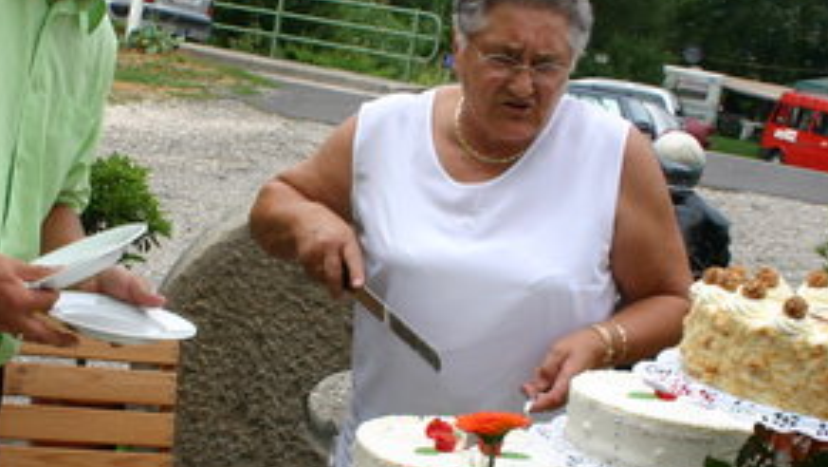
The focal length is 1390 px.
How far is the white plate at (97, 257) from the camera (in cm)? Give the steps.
Opposite edges: (36, 281), (146, 233)
True size ≈ 16.8 cm
Apparent size = √((146 - 36)² + (281 - 233)²) = 120 px
Distance = focal length × true size / apparent size = 1390 × 16.8 / 120 = 194.6 cm
